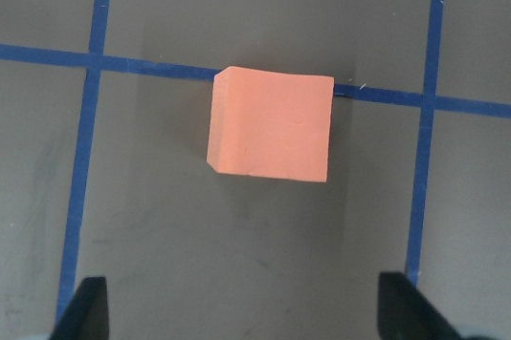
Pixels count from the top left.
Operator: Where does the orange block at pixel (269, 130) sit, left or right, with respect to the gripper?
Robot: right
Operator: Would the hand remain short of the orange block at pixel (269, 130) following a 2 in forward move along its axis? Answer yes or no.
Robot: yes
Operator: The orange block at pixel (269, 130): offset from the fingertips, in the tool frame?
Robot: right 0.9 in; up 1.9 in; forward 3.4 in
